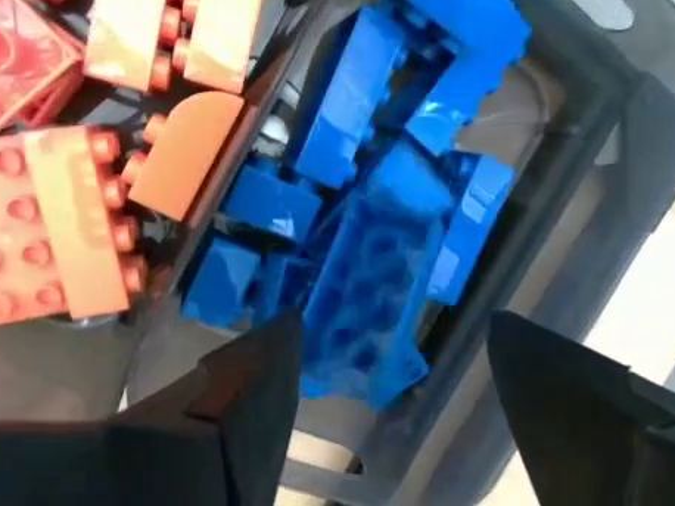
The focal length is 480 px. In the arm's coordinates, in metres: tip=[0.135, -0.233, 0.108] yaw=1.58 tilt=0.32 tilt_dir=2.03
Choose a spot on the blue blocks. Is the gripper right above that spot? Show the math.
Blue blocks: pixel (370, 255)
Spot straight below the gripper: (334, 252)
Error right in the image ≈ 0.015 m
Error up in the image ≈ -0.003 m
Image right, in the arm's axes = (cos(yaw), sin(yaw)) = (cos(1.58), sin(1.58)) = (-0.009, 1.000)
Image up, in the arm's axes = (-sin(yaw), cos(yaw)) = (-1.000, -0.009)
Move = error right × image right + error up × image up = 0.015 × (-0.009, 1.000) + (-0.003) × (-1.000, -0.009) = (0.003, 0.015) m
New position = tip + move = (0.135, -0.233) + (0.003, 0.015) = (0.138, -0.218) m
Distance to move = √(0.003² + 0.015²) = 0.015 m
Lined up (within 0.02 m)? 0.015 < 0.02, so yes
